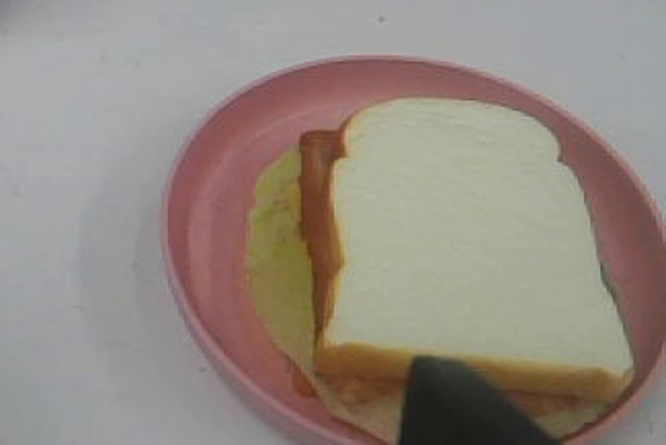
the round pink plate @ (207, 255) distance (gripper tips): 0.308m
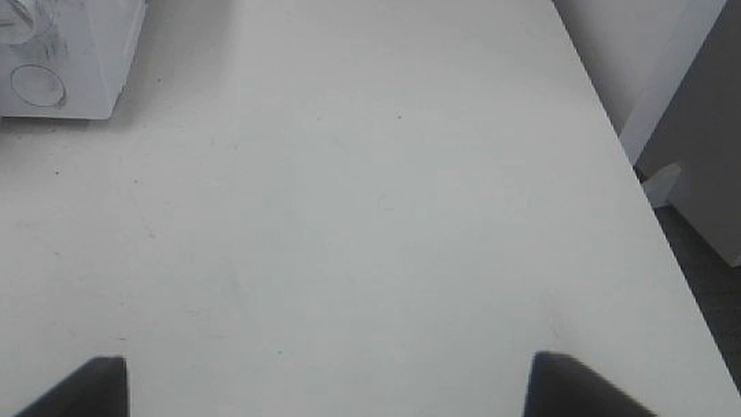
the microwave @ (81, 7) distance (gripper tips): 0.401m
